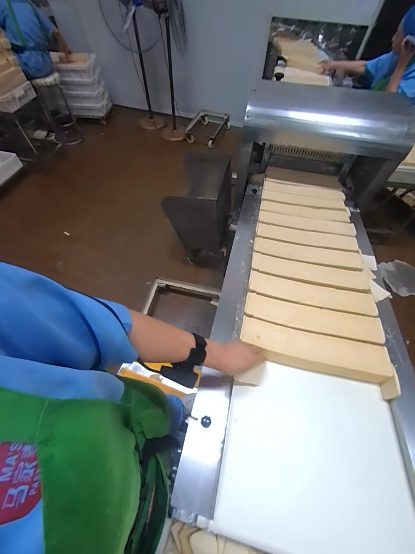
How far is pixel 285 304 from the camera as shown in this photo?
626 millimetres

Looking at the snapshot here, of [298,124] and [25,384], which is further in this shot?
[298,124]

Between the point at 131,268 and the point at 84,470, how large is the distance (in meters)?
1.985

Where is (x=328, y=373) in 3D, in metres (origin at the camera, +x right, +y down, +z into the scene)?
(0.302, 0.240, 0.550)

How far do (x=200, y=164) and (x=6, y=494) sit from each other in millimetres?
1951

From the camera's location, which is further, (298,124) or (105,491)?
(298,124)

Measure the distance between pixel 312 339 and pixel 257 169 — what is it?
1.032 m

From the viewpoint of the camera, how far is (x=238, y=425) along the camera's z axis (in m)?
0.492

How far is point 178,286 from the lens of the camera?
1.659 metres

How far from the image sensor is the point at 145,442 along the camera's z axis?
38.5cm

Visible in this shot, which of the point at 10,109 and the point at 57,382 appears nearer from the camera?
the point at 57,382

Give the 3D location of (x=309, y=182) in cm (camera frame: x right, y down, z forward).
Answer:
(49.5, -45.8, 107.1)

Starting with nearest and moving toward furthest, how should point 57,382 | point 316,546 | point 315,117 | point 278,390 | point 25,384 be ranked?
point 25,384 < point 57,382 < point 316,546 < point 278,390 < point 315,117

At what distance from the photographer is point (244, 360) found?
45.9 centimetres

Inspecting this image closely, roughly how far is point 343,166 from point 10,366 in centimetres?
144.2

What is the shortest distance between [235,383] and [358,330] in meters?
0.354

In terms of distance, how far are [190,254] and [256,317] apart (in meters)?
1.352

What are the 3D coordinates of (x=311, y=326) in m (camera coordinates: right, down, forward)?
(0.274, 0.130, 0.584)

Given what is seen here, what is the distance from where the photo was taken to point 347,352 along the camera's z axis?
1.780 feet

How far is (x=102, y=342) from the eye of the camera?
0.922ft

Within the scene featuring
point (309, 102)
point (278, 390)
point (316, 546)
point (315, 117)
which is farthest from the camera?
point (309, 102)

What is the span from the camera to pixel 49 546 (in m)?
0.138

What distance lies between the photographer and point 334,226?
85.5 centimetres
